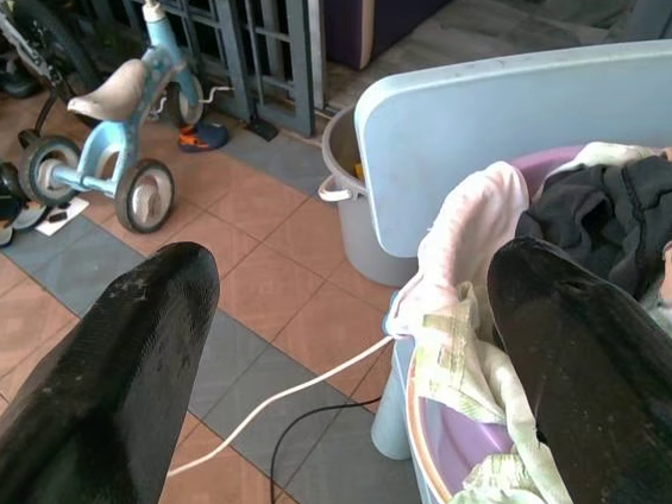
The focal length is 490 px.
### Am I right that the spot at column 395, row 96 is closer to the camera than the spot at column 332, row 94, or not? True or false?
true

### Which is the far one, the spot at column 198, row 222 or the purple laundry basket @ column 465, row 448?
the spot at column 198, row 222

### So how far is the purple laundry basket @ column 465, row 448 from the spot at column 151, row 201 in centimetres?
about 95.8 centimetres

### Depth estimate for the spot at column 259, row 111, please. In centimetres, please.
about 137.0 centimetres

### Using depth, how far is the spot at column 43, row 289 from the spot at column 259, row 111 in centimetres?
about 72.6 centimetres

